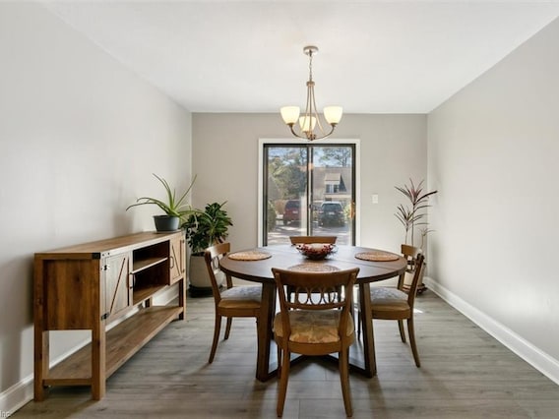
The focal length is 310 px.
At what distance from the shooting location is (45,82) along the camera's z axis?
6.87ft

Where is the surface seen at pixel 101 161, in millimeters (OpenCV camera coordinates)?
(-1474, -398, 2636)

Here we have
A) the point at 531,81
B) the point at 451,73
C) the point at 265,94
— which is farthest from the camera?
the point at 265,94

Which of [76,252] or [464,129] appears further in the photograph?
[464,129]

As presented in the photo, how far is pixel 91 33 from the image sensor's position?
7.90 ft

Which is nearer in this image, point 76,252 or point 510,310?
point 76,252

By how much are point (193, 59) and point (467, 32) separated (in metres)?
2.23

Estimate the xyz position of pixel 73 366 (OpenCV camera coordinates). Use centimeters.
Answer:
(-137, 105, 212)

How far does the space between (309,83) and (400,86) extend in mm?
1277

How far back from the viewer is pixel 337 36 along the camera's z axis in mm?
2334

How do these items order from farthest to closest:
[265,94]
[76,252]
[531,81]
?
1. [265,94]
2. [531,81]
3. [76,252]

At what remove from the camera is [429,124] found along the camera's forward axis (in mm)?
4252

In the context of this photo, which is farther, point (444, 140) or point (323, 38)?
point (444, 140)

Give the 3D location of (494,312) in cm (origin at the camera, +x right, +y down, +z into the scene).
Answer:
(197, 94, 276)

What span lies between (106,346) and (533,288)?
3241 millimetres

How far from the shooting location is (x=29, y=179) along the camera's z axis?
1967 mm

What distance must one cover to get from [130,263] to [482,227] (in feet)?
10.3

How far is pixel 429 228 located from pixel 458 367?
2.30 m

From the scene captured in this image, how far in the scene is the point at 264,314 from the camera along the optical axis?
2141 mm

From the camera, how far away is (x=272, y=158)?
14.8 feet

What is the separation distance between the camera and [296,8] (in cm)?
202

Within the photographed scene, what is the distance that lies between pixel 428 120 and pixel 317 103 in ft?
5.43

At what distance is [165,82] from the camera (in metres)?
3.35
